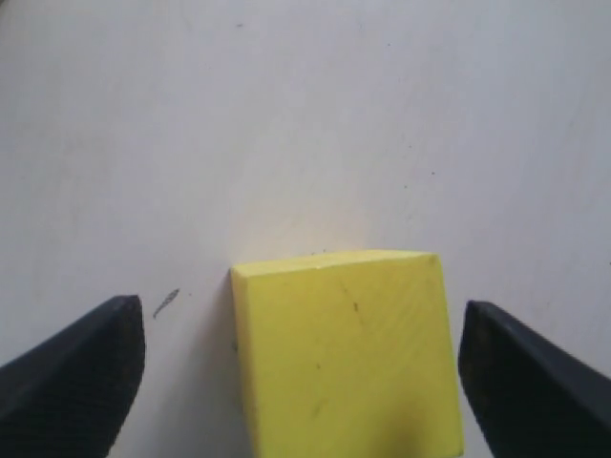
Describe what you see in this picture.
A yellow block sits on a pale, slightly marked surface, with dark, blurry gripper fingers at the lower left and right.
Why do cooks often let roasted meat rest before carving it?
Resting helps the meat hold on to more of its juices when it is cut.
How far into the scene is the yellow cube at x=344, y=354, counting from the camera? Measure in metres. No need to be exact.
0.13 metres
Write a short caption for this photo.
A yellow block between two dark gripper fingers on a pale surface.
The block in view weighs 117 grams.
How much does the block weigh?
It weighs 117 grams.
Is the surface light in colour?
Yes, the surface is a pale grey or white.
